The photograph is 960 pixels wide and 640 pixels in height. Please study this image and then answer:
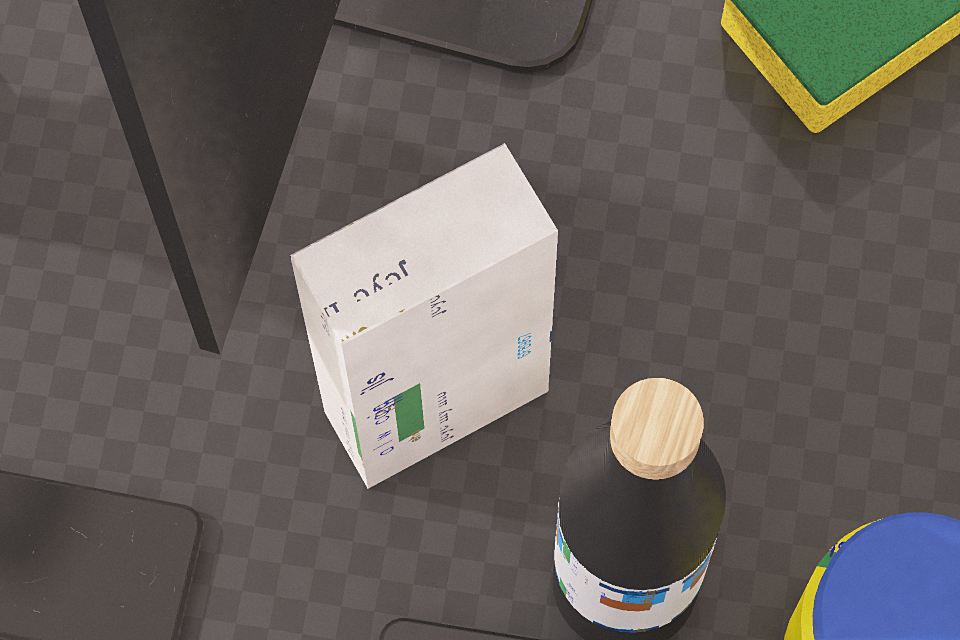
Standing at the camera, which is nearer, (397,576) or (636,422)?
(636,422)

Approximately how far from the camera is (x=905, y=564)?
0.976 meters

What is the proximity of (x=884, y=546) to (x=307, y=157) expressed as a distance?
0.315 metres

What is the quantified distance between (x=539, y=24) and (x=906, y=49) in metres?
0.159

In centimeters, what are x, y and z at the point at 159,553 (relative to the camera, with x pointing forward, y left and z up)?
(106.9, 13.1, -9.6)

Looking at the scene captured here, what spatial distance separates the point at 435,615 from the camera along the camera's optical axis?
42.07 inches

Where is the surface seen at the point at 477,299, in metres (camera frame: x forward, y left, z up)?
(0.937, 0.001, 0.007)

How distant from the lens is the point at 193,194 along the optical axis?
2.776 ft

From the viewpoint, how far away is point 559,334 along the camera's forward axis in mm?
1107

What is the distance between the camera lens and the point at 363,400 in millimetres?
973

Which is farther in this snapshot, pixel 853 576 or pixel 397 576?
pixel 397 576

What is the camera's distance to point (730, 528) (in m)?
1.079

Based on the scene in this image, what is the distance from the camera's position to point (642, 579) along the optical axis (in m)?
0.938

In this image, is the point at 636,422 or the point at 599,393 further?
the point at 599,393

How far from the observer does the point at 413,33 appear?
114.1 centimetres

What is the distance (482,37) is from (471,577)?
0.239 metres

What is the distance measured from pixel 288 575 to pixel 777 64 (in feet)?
0.988

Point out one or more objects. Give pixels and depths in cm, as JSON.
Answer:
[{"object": "bottle", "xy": [638, 517], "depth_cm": 90.4}]
